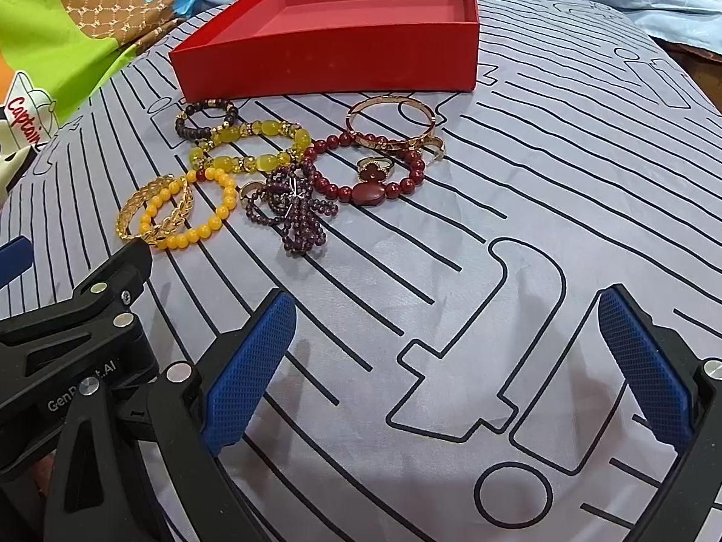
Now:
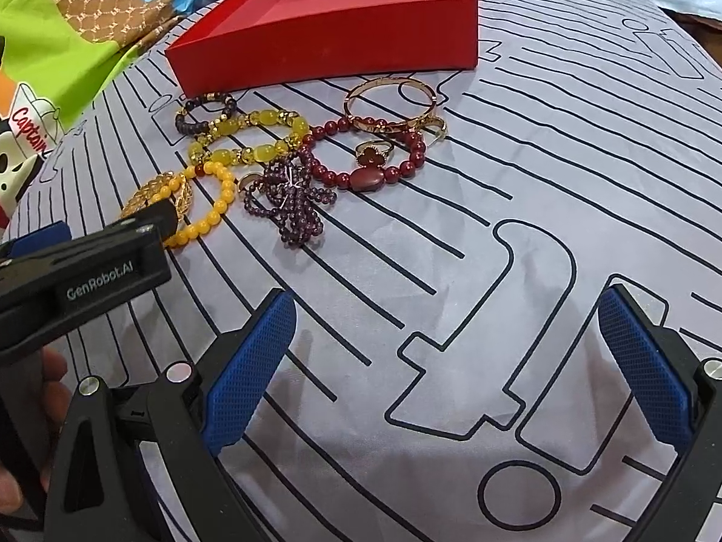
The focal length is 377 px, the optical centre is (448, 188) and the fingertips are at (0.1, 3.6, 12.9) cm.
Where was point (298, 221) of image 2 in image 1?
[302, 230]
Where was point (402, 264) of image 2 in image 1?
[402, 276]
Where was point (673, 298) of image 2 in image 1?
[656, 313]
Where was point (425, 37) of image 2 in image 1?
[426, 59]
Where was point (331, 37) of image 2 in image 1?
[334, 53]
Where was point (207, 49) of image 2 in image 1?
[209, 55]
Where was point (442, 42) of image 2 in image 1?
[442, 65]
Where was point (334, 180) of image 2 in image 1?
[336, 193]
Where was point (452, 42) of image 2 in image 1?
[452, 65]
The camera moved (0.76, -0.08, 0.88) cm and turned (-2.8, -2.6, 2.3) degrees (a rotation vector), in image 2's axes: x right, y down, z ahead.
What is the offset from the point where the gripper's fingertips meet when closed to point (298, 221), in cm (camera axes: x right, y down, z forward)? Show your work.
Match in image 1: (302, 230)
Lens distortion: small
Without the rotation = (302, 230) rotated by (2.8, 2.6, -2.3) degrees = (323, 216)
Disparity in x = 323 - 298 = 25 px
Pixels from centre = 323 - 448 = -125 px
Depth = (focal length · move right - pixels from centre · move ahead) / disparity = (377 · 0.76 - (-125) · 0.88) / 25 = (286.52 - (-110)) / 25 = 396.52 / 25 = 15.9 cm
Right of the camera ≈ -6.7 cm
Down from the camera ≈ 1.5 cm
From the fingertips = (right, down, depth) - fingertips = (-6.7, 1.5, 15.9) - (0.1, 3.6, 12.9) = (-6.8, -2.1, 3.0) cm
Would closing now pinch that exact spot? no
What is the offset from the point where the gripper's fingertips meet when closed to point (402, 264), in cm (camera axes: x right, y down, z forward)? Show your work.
Match in image 1: (402, 276)
Lens distortion: small
Without the rotation = (402, 276) rotated by (2.8, 2.6, -2.3) degrees = (423, 258)
Disparity in x = 423 - 402 = 21 px
Pixels from centre = 423 - 448 = -25 px
Depth = (focal length · move right - pixels from centre · move ahead) / disparity = (377 · 0.76 - (-25) · 0.88) / 21 = (286.52 - (-22)) / 21 = 308.52 / 21 = 14.7 cm
Right of the camera = (x - centre x) · depth / focal length = (402 - 448) · 14.7 / 377 = -1.8 cm
Down from the camera = (y - centre y) · depth / focal length = (264 - 188) · 14.7 / 377 = 3.0 cm
From the fingertips = (right, down, depth) - fingertips = (-1.8, 3.0, 14.7) - (0.1, 3.6, 12.9) = (-1.9, -0.6, 1.8) cm
Would closing now pinch that exact spot? no
